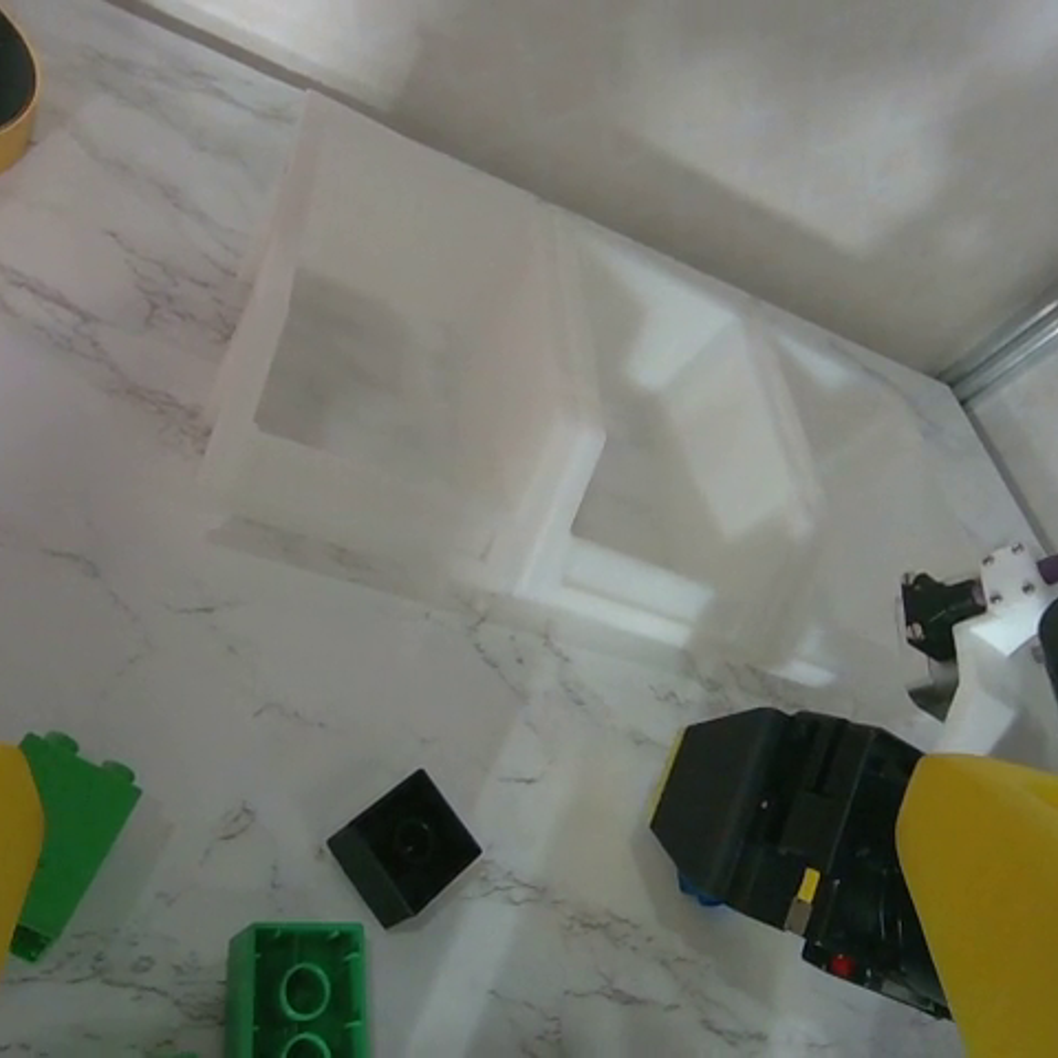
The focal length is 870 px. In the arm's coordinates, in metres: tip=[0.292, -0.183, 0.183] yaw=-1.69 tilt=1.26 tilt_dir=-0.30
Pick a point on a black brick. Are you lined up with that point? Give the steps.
Black brick: pixel (404, 845)
Spot straight below the gripper: (116, 1031)
Gap right in the image ≈ 0.064 m
Gap up in the image ≈ 0.051 m
Image right, in the arm's axes = (cos(yaw), sin(yaw)) = (cos(-1.69), sin(-1.69)) = (-0.119, -0.993)
Image up, in the arm's axes = (-sin(yaw), cos(yaw)) = (0.993, -0.119)
Move = gap right × image right + gap up × image up = 0.064 × (-0.119, -0.993) + 0.051 × (0.993, -0.119) = (0.043, -0.070) m
Goal = tip + move = (0.292, -0.183) + (0.043, -0.070) = (0.335, -0.253) m
Length of the move = √(0.043² + (-0.070)²) = 0.082 m
Lined up (within 0.02 m)? 0.082 ≥ 0.02, so no
